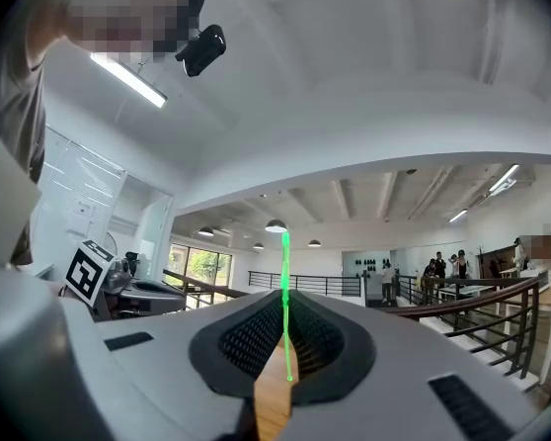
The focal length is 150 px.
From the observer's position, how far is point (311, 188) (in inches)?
177.30

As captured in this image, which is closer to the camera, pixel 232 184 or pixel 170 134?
pixel 232 184

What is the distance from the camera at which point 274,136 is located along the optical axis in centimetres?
185.0

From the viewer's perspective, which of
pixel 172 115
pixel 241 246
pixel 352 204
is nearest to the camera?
pixel 172 115

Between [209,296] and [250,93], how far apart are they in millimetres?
7922

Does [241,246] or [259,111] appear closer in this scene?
[259,111]

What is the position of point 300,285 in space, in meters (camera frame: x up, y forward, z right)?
(-2.901, 6.298, 1.095)

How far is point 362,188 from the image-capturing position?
13.413 ft

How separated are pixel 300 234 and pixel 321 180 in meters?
5.737

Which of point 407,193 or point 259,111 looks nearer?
point 259,111

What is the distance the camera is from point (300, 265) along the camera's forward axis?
6640 mm

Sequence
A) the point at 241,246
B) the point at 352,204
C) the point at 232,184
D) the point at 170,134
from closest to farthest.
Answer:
the point at 232,184 → the point at 170,134 → the point at 352,204 → the point at 241,246

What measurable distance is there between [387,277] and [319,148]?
642.4cm

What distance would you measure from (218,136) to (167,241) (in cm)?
223.9

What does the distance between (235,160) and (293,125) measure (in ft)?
3.208

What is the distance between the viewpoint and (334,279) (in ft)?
19.353

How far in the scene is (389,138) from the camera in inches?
40.32

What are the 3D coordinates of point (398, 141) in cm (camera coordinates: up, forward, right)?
(69.6, 97.1, 106.1)

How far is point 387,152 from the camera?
1.004m

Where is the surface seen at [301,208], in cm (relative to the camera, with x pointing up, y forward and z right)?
(45.5, 539.2, 95.4)

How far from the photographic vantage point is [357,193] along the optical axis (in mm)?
4396

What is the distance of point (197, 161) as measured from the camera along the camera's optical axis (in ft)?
9.784

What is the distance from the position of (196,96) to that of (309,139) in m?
2.162
